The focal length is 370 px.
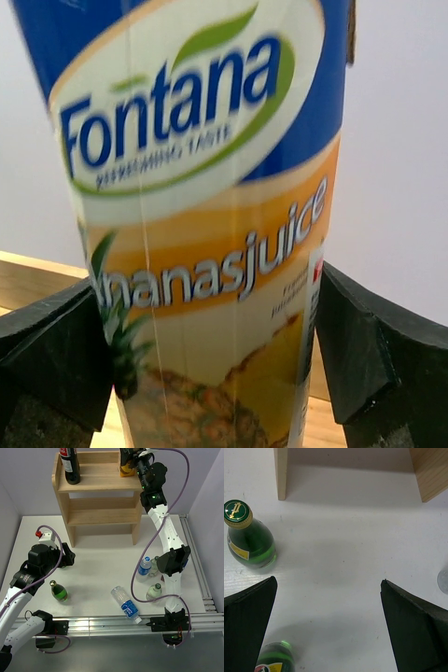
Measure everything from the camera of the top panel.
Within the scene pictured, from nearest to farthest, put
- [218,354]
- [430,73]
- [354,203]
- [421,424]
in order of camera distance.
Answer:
[421,424]
[218,354]
[430,73]
[354,203]

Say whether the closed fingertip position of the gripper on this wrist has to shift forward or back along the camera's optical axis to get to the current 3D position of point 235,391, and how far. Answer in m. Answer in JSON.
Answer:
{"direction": "back", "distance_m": 0.055}

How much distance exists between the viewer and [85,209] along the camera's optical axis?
77mm

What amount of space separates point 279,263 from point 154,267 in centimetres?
2.8

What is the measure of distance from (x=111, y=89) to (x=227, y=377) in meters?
0.071

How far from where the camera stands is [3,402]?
0.225ft

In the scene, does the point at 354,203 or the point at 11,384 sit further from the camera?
the point at 354,203

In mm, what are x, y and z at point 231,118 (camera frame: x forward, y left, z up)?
(67, -1, 19)

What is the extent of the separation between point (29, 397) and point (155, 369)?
2.8 centimetres

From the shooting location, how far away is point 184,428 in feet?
0.324

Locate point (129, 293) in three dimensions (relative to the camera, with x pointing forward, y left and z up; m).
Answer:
(0.083, 0.021, -0.016)

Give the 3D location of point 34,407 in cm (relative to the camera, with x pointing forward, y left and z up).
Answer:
(7.9, 4.0, -3.9)

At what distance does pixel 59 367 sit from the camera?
90 millimetres

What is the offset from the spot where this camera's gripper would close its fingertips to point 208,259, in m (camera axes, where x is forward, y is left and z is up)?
(-0.072, 0.002, 0.010)

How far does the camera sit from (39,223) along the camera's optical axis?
425 mm

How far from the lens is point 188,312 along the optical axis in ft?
0.274

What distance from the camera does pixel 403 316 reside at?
8.6 cm

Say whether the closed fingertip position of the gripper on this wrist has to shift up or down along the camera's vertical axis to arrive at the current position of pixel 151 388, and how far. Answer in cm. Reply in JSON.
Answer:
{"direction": "down", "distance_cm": 2.4}

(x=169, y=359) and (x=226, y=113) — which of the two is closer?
(x=226, y=113)

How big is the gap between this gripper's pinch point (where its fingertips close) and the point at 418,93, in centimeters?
20.3

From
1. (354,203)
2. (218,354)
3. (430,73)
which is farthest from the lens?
(354,203)

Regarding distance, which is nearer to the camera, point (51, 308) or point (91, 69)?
point (91, 69)

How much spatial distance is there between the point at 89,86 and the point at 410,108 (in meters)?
0.253

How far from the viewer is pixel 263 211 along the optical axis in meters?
0.076

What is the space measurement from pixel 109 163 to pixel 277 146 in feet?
0.107

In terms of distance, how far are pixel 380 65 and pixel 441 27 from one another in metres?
0.042

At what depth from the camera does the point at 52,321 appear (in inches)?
3.43
